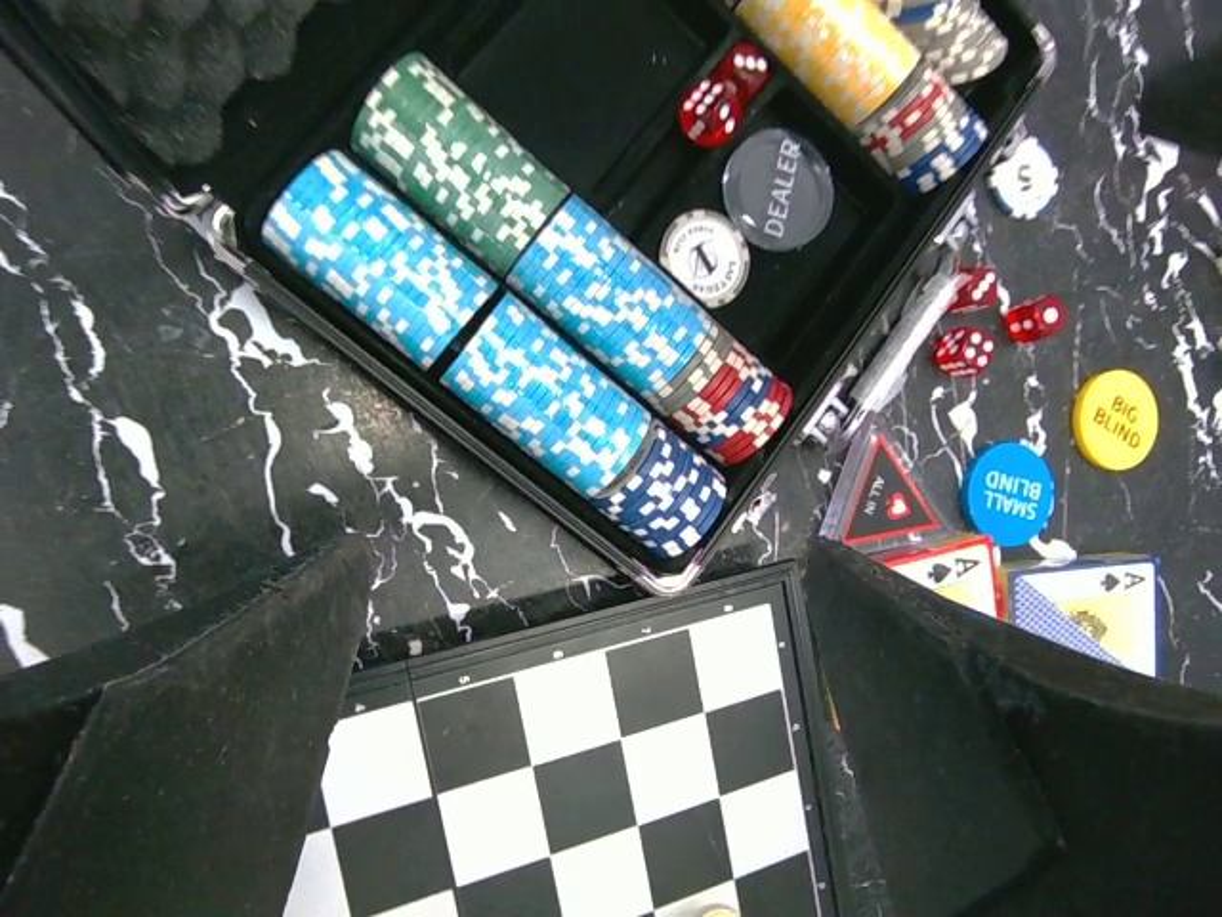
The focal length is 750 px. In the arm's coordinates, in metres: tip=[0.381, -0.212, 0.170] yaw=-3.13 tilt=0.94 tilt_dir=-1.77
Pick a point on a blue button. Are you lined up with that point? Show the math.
Blue button: at (1007, 488)
Going straight down, the gripper lands at: (481, 525)
Gap right in the picture ≈ 0.248 m
Gap up in the picture ≈ 0.017 m
Picture right, in the arm's axes = (cos(yaw), sin(yaw)) = (cos(-3.13), sin(-3.13)) = (-1.000, -0.012)
Picture up, in the arm's axes = (-sin(yaw), cos(yaw)) = (0.012, -1.000)
Move = gap right × picture right + gap up × picture up = 0.248 × (-1.000, -0.012) + 0.017 × (0.012, -1.000) = (-0.248, -0.020) m
New position = tip + move = (0.381, -0.212) + (-0.248, -0.020) = (0.133, -0.232) m
Length of the move = √((-0.248)² + (-0.020)²) = 0.249 m
Lined up (within 0.02 m)? 0.249 ≥ 0.02, so no
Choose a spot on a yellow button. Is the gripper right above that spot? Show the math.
Yellow button: at (1117, 409)
Going straight down, the gripper lands at: (481, 525)
Gap right in the picture ≈ 0.316 m
Gap up in the picture ≈ 0.058 m
Picture right, in the arm's axes = (cos(yaw), sin(yaw)) = (cos(-3.13), sin(-3.13)) = (-1.000, -0.012)
Picture up, in the arm's axes = (-sin(yaw), cos(yaw)) = (0.012, -1.000)
Move = gap right × picture right + gap up × picture up = 0.316 × (-1.000, -0.012) + 0.058 × (0.012, -1.000) = (-0.315, -0.062) m
New position = tip + move = (0.381, -0.212) + (-0.315, -0.062) = (0.066, -0.274) m
Length of the move = √((-0.315)² + (-0.062)²) = 0.321 m
Lined up (within 0.02 m)? 0.321 ≥ 0.02, so no
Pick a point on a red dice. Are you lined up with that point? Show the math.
Red dice: at (1037, 319)
Going straight down, the gripper lands at: (481, 525)
Gap right in the picture ≈ 0.252 m
Gap up in the picture ≈ 0.095 m
Picture right, in the arm's axes = (cos(yaw), sin(yaw)) = (cos(-3.13), sin(-3.13)) = (-1.000, -0.012)
Picture up, in the arm's axes = (-sin(yaw), cos(yaw)) = (0.012, -1.000)
Move = gap right × picture right + gap up × picture up = 0.252 × (-1.000, -0.012) + 0.095 × (0.012, -1.000) = (-0.251, -0.098) m
New position = tip + move = (0.381, -0.212) + (-0.251, -0.098) = (0.130, -0.310) m
Length of the move = √((-0.251)² + (-0.098)²) = 0.269 m
Lined up (within 0.02 m)? 0.269 ≥ 0.02, so no
